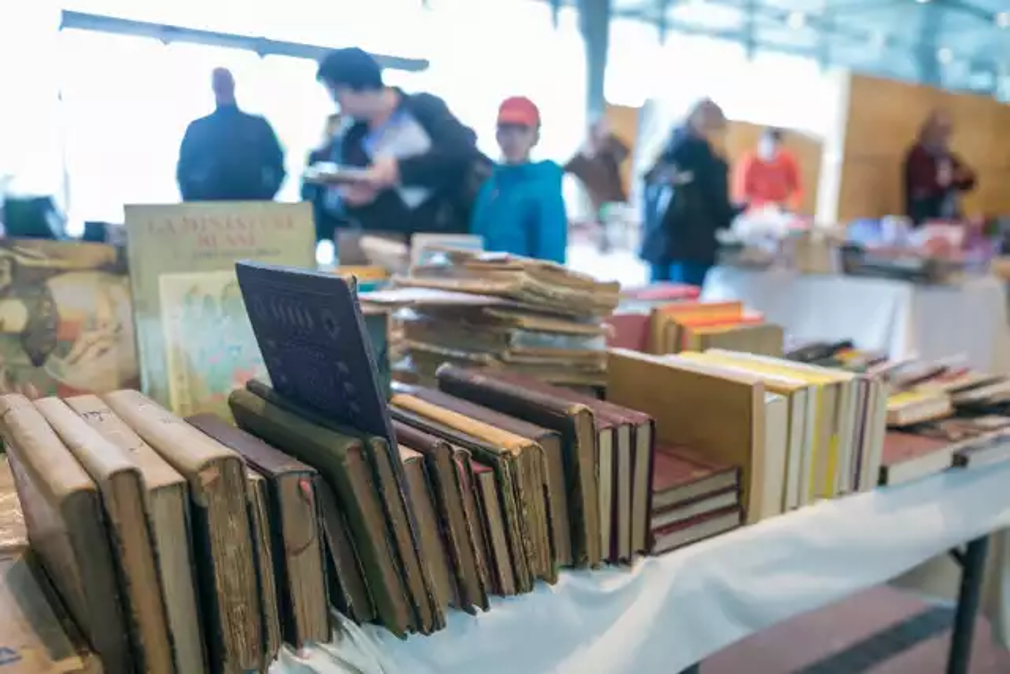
Of the pile of stacked books seen at (501, 318) and the hardcover book seen at (286, 529), the camera is farther from the pile of stacked books.
The distance of the pile of stacked books seen at (501, 318) from the leather-bound book seen at (389, 505) is about 48 cm.
The longest side of the hardcover book seen at (286, 529) is approximately 20 cm.
From one end to the other, the leather-bound book seen at (389, 505) is roughly 26 cm.
The depth at the leather-bound book seen at (389, 505) is 96 cm.
